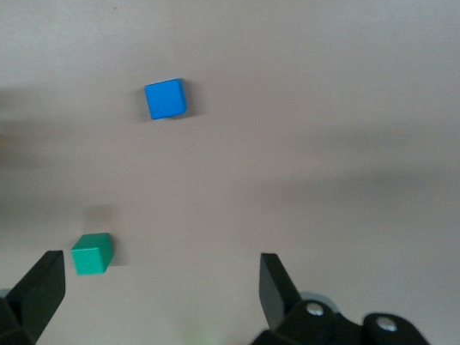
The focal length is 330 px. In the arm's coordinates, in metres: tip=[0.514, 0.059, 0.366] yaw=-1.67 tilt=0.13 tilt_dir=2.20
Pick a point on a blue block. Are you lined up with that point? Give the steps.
Blue block: pixel (166, 102)
Where the gripper would land: (200, 131)
Offset right in the image ≈ -0.045 m
Offset up in the image ≈ 0.050 m
Image right, in the arm's axes = (cos(yaw), sin(yaw)) = (cos(-1.67), sin(-1.67)) = (-0.099, -0.995)
Image up, in the arm's axes = (-sin(yaw), cos(yaw)) = (0.995, -0.099)
Move = offset right × image right + offset up × image up = -0.045 × (-0.099, -0.995) + 0.050 × (0.995, -0.099) = (0.054, 0.040) m
New position = tip + move = (0.514, 0.059) + (0.054, 0.040) = (0.568, 0.099) m
Length of the move = √(0.054² + 0.040²) = 0.067 m
Lined up (within 0.02 m)? 0.067 ≥ 0.02, so no
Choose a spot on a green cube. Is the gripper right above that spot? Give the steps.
Green cube: pixel (93, 250)
Where the gripper would land: (200, 131)
Offset right in the image ≈ -0.174 m
Offset up in the image ≈ -0.190 m
Image right, in the arm's axes = (cos(yaw), sin(yaw)) = (cos(-1.67), sin(-1.67)) = (-0.099, -0.995)
Image up, in the arm's axes = (-sin(yaw), cos(yaw)) = (0.995, -0.099)
Move = offset right × image right + offset up × image up = -0.174 × (-0.099, -0.995) + (-0.190) × (0.995, -0.099) = (-0.172, 0.192) m
New position = tip + move = (0.514, 0.059) + (-0.172, 0.192) = (0.342, 0.251) m
Length of the move = √((-0.172)² + 0.192²) = 0.258 m
Lined up (within 0.02 m)? 0.258 ≥ 0.02, so no
